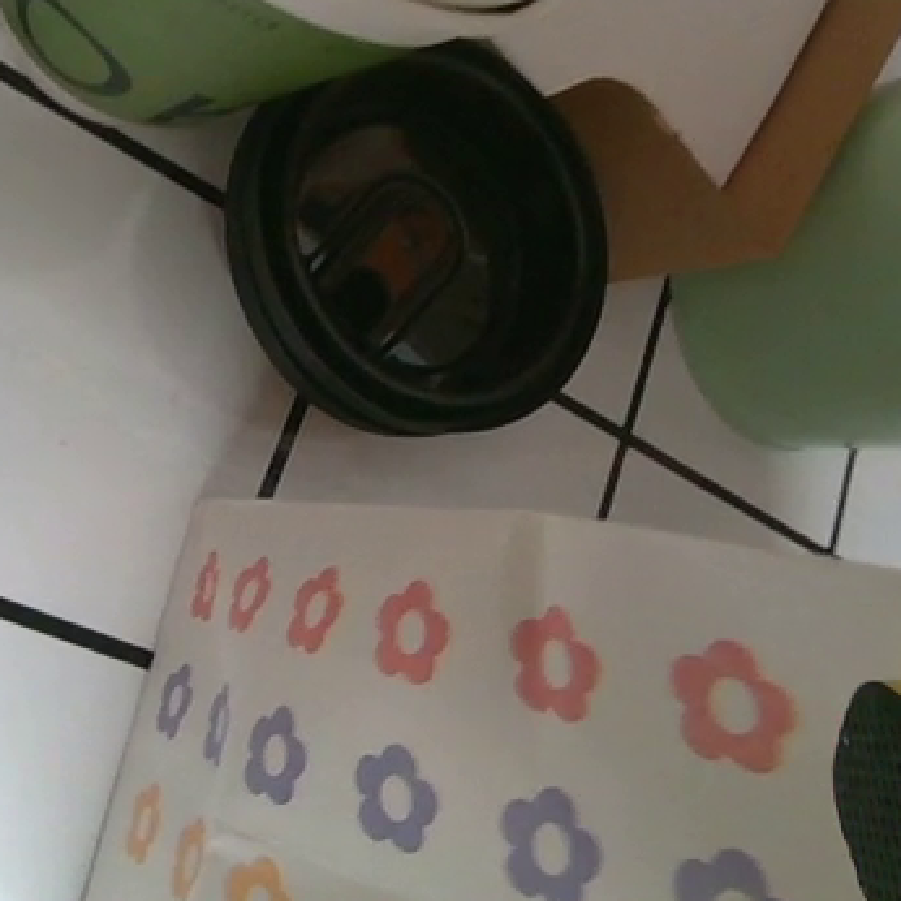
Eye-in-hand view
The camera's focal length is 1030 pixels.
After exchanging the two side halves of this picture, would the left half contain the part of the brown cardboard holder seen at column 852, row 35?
Yes
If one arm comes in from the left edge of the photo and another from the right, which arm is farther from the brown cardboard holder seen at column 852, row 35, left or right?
Left
